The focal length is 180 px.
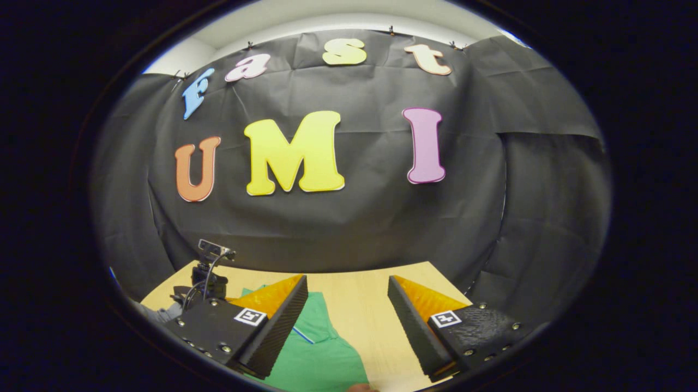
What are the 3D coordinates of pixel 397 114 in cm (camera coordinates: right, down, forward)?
(17.4, -35.3, 54.9)

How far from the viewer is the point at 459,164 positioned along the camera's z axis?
57.2 cm

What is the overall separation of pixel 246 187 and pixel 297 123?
31.3cm

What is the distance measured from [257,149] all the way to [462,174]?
0.778 meters

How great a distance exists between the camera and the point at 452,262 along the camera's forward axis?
0.626 meters

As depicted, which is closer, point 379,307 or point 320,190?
point 379,307

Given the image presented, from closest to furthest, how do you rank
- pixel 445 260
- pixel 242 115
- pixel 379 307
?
pixel 379 307, pixel 242 115, pixel 445 260

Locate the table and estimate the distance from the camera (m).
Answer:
(365, 305), 0.417 m

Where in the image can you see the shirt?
(322, 353)

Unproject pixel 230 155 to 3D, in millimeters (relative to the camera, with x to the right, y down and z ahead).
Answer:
(-454, -193, 531)

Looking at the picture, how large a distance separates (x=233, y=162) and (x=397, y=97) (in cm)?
68.0

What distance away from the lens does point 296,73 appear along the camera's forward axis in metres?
0.518

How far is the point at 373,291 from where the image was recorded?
48.2 centimetres

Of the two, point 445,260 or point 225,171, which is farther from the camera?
point 445,260

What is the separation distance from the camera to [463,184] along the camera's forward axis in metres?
0.582

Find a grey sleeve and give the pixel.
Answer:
(158, 313)

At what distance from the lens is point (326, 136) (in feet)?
1.798

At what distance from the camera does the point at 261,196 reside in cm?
55.1

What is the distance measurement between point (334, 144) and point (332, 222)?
295mm

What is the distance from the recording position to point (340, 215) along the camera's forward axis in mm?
567
